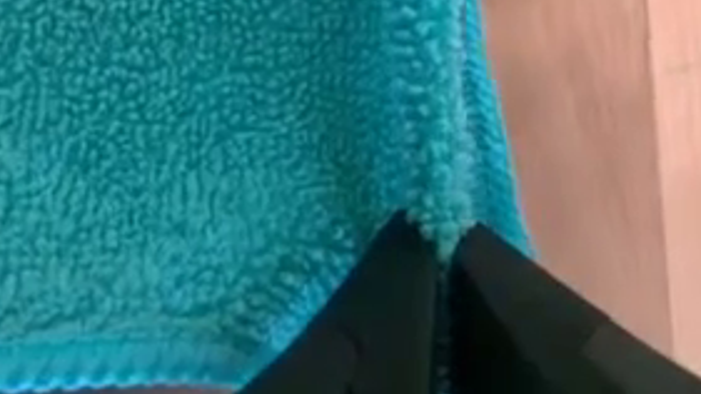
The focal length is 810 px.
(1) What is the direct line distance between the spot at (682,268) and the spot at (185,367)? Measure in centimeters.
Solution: 9.5
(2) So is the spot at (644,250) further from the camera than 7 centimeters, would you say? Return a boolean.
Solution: true
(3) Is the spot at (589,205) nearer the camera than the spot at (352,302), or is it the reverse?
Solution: spot at (352,302)
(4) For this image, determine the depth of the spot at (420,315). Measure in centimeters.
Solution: 7.6
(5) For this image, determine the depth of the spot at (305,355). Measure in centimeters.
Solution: 6.9
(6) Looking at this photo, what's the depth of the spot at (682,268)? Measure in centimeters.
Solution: 15.5
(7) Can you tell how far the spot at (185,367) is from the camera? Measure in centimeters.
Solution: 11.6
